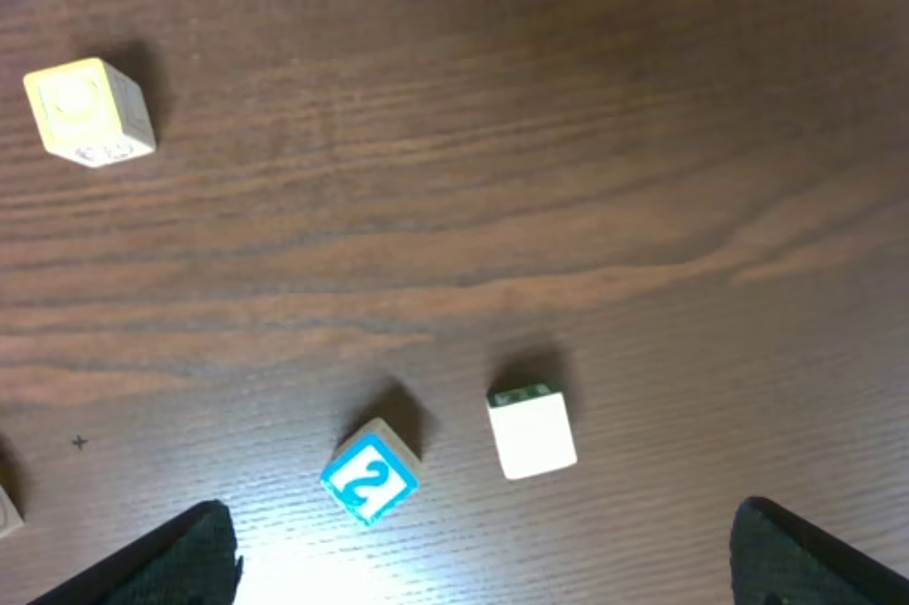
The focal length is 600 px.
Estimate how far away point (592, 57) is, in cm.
26.5
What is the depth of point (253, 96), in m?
0.256
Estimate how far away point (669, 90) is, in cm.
26.8
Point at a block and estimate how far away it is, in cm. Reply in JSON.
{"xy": [87, 101], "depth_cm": 22.2}
